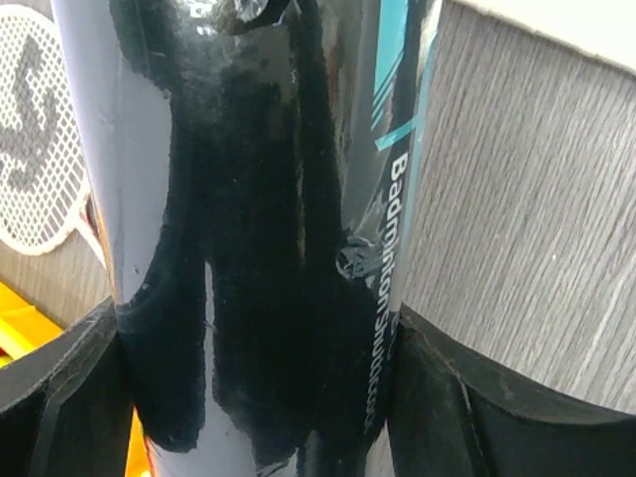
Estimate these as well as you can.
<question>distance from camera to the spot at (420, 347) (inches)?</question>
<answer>Roughly 4.2 in</answer>
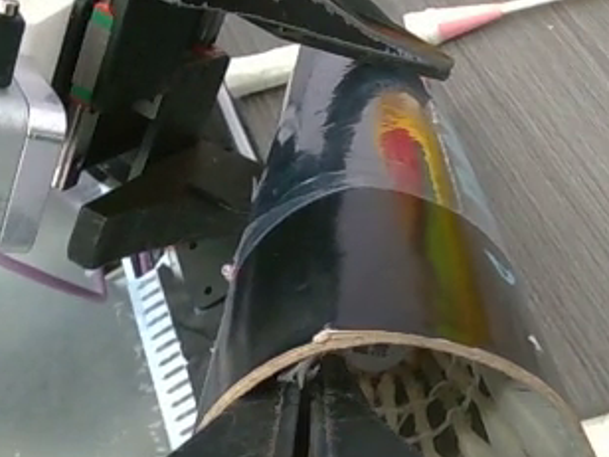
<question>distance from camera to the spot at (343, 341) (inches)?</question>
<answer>Roughly 4.6 in</answer>
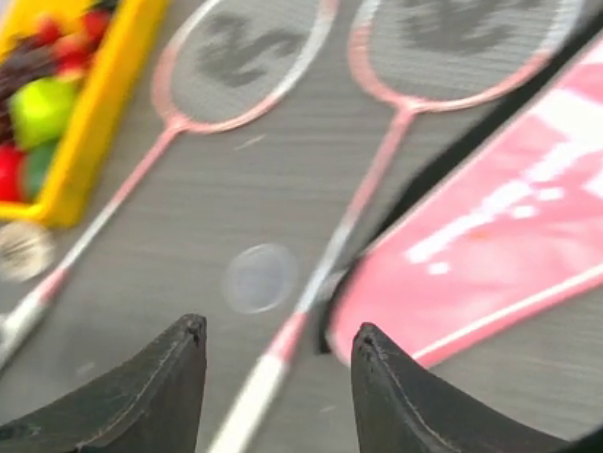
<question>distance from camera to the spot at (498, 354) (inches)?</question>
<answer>Roughly 16.4 in</answer>
